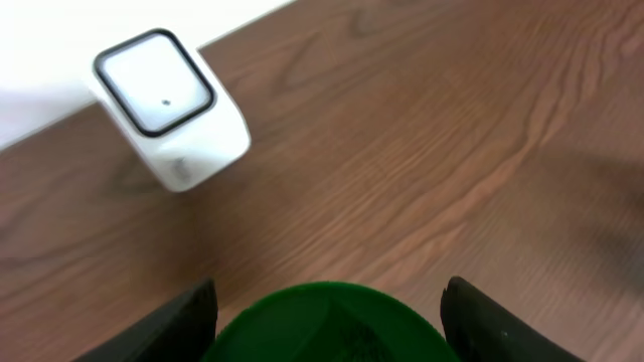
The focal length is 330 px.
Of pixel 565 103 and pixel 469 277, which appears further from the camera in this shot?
pixel 565 103

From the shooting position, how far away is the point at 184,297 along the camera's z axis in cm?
8.0

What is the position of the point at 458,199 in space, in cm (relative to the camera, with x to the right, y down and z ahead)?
(13.7, 1.8, 33.3)

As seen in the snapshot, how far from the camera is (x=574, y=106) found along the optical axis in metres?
0.398

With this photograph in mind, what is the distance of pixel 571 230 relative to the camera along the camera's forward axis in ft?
1.085

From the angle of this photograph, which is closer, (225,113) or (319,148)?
(225,113)

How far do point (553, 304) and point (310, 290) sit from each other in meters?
0.309

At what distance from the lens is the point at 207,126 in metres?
0.273

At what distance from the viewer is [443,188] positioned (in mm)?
337

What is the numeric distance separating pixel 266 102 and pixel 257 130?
0.037 m

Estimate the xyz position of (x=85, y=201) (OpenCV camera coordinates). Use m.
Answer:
(-0.221, 0.018, 0.298)

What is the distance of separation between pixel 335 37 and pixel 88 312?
38.2 cm

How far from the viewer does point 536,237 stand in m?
0.324

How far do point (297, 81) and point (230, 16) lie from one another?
11.2 cm

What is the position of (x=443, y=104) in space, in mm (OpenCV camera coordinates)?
(139, -91, 381)

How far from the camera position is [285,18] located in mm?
414

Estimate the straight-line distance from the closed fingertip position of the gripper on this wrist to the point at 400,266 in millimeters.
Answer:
222

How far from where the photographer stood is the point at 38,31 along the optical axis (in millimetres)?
264

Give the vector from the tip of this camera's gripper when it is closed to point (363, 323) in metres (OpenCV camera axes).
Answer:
(0.011, 0.004, -0.008)

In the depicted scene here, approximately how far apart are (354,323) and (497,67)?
430 mm

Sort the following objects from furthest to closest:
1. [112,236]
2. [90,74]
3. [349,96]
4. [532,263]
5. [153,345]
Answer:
[349,96] > [532,263] > [112,236] > [90,74] > [153,345]

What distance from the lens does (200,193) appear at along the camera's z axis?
1.023 feet

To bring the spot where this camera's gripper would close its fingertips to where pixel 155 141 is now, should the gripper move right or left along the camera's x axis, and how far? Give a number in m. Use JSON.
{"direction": "left", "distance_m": 0.134}

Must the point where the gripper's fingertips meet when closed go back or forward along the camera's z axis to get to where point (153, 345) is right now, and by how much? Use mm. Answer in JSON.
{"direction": "back", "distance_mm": 32}

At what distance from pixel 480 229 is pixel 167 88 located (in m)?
0.315

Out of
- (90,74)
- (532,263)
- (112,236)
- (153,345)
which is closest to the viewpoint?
(153,345)

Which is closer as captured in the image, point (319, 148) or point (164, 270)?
point (164, 270)
